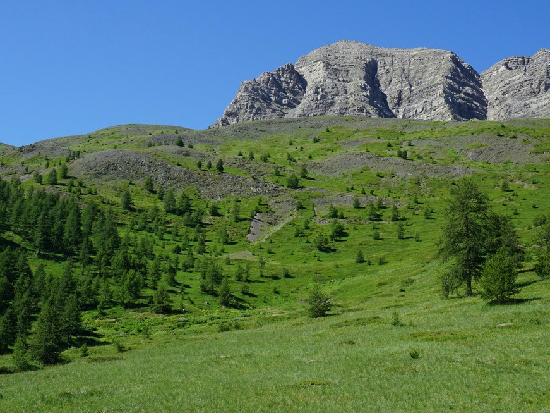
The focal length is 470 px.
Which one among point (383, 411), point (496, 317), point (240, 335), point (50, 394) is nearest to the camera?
point (383, 411)

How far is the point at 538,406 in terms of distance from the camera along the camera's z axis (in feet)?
69.7

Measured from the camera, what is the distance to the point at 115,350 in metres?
70.8

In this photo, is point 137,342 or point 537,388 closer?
point 537,388

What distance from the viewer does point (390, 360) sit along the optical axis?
3544cm

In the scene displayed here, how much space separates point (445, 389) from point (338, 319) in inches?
1632

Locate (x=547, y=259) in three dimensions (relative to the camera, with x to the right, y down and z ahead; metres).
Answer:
(38.50, 7.49, 64.50)

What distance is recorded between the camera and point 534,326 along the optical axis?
128ft

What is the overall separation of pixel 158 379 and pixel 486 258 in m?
48.4

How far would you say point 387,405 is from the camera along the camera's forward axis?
2392cm

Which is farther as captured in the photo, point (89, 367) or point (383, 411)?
point (89, 367)

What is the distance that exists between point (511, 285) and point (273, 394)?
3590 cm

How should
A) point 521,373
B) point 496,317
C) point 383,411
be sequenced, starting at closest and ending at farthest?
point 383,411 < point 521,373 < point 496,317

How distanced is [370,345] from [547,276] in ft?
119

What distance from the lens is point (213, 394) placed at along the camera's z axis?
30984 millimetres

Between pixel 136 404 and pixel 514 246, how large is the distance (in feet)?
215

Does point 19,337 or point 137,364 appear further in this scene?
point 19,337

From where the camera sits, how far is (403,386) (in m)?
27.3

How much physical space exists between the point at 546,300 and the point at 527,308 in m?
5.09

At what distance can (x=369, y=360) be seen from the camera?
36506 mm

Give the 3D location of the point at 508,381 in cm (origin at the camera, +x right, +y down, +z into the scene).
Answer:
(1310, 978, 2590)

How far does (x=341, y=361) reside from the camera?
123 feet

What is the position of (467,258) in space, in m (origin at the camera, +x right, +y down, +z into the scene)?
(27.48, 7.47, 65.82)
